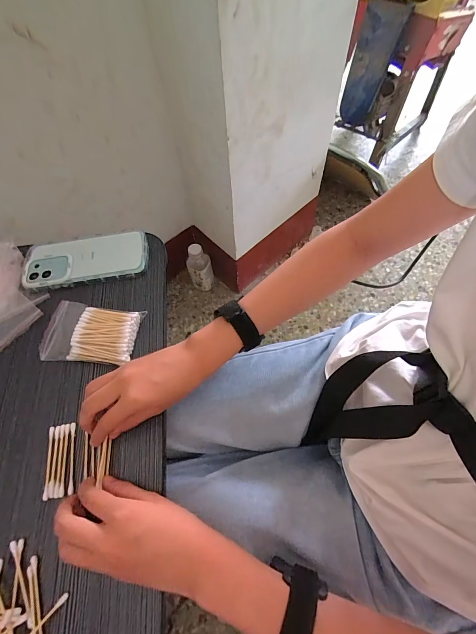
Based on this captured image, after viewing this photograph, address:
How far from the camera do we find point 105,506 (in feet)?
0.850

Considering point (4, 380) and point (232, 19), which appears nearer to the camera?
point (4, 380)

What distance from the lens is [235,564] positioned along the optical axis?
9.76 inches

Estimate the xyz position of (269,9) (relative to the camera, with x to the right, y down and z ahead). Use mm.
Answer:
(46, -443, 444)

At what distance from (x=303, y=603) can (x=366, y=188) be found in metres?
1.239

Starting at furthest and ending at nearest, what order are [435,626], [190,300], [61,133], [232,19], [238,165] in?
1. [190,300]
2. [238,165]
3. [61,133]
4. [232,19]
5. [435,626]

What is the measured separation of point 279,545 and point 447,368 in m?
0.245

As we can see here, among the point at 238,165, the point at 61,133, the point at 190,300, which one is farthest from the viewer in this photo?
the point at 190,300

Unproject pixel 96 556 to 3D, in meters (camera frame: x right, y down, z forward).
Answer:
(-0.113, 0.192, 0.247)

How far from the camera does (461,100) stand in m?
1.539

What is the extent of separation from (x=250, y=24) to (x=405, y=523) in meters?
0.648

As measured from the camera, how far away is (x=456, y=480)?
28.3 centimetres

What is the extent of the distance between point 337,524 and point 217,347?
230 millimetres

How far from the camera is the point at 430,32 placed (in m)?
0.827

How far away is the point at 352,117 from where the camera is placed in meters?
1.034

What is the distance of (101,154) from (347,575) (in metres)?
0.741

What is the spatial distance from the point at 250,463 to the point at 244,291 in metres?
0.652

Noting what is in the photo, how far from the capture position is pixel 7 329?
15.30 inches

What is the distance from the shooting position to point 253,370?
0.402m

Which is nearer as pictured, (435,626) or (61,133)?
(435,626)

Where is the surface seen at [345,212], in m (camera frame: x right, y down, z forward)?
(0.393, -0.382, 1.123)

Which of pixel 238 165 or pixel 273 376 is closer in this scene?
pixel 273 376

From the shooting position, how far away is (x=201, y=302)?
3.157 ft
